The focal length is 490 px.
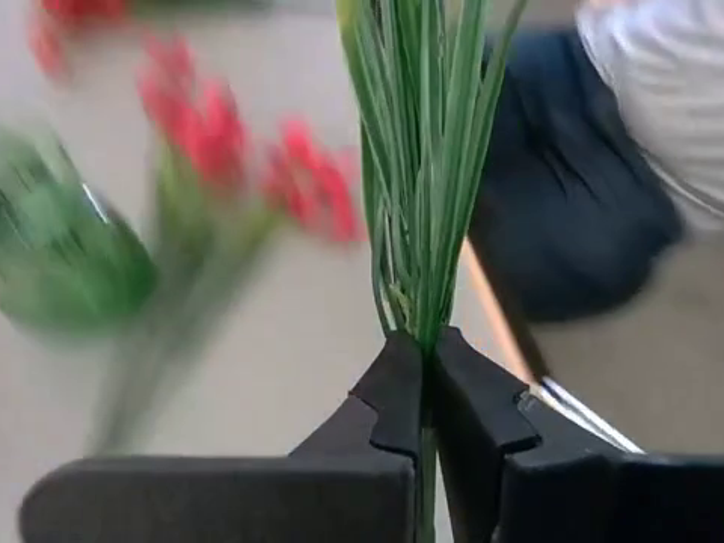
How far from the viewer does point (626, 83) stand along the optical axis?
0.56m

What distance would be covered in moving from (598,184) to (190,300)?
20.08 inches

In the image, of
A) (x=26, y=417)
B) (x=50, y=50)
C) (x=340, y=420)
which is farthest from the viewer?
(x=50, y=50)

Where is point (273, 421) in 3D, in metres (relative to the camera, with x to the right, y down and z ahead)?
(-0.055, 0.094, 0.305)

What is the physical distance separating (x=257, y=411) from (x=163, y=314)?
8.3 cm

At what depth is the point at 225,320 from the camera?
31.9cm

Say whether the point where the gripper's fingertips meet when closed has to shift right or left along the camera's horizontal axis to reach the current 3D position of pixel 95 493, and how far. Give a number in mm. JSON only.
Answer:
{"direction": "left", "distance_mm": 32}

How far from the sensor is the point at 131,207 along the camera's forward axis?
1.080ft

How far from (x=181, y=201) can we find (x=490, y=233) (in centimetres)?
37.9

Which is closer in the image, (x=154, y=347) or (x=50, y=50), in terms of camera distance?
(x=154, y=347)

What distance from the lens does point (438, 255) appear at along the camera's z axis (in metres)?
0.10

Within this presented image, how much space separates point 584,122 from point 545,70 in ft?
0.28

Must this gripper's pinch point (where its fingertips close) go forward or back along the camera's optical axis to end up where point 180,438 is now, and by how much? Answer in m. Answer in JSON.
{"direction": "forward", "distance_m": 0.179}

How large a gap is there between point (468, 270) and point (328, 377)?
14.2 centimetres

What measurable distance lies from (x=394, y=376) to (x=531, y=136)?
0.61 metres

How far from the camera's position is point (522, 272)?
1.932 feet

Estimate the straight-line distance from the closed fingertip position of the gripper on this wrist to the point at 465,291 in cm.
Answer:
27.5

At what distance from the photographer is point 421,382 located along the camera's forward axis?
0.263ft

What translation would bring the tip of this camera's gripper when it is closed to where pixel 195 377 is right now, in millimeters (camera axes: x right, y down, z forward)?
(-116, 45, 193)

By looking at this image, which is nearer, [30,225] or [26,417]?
[30,225]

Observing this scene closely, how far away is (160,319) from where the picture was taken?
30.4 cm

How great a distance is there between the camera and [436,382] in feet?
0.29

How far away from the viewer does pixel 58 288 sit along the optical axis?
0.24 metres

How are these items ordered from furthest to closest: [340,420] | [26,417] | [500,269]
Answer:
[500,269]
[26,417]
[340,420]

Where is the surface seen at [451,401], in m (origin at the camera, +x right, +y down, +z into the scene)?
(0.015, 0.021, 0.079)

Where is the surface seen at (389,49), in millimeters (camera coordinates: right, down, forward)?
(6, -46, 101)
